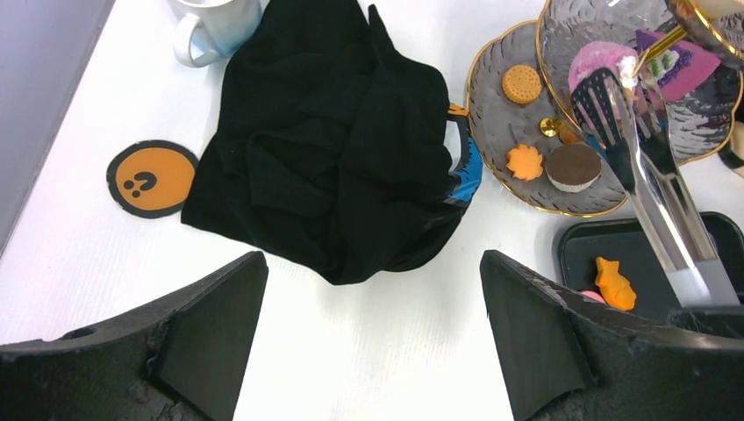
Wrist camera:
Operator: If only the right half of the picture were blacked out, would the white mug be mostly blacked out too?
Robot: no
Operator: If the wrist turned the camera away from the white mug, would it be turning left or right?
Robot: right
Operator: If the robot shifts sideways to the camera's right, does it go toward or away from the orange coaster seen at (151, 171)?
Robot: away from
